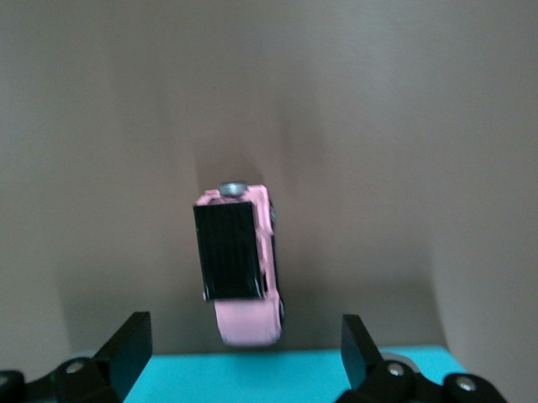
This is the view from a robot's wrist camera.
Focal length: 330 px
my fingertips and the toy at pixel x=238, y=264, less than 3 cm apart? Return a boolean.
false
